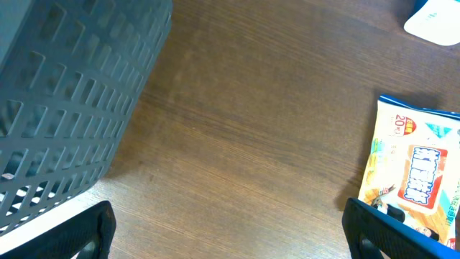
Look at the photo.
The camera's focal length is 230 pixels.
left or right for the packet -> Right
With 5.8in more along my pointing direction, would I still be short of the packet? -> Yes
